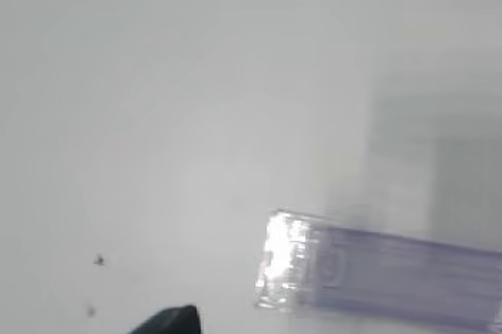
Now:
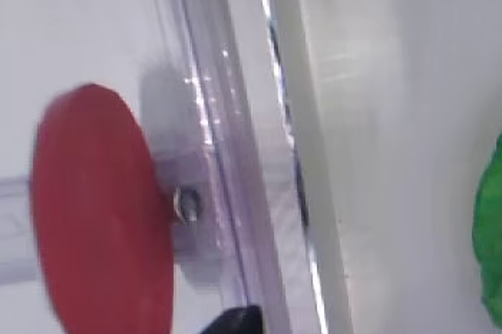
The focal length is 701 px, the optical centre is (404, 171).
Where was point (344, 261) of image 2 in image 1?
out of view
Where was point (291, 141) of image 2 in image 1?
out of view
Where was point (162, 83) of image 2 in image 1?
out of view
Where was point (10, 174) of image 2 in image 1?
out of view
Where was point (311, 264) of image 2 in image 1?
out of view
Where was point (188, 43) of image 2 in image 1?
out of view
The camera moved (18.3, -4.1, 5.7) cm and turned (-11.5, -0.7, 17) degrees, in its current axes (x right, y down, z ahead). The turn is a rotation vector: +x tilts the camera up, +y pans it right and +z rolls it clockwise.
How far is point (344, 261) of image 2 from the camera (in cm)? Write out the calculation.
Same point in image 1: out of view, so can't triangulate
Estimated depth ≈ 24.6 cm
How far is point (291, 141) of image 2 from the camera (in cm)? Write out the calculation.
Same point in image 1: out of view, so can't triangulate
Estimated depth ≈ 23.4 cm
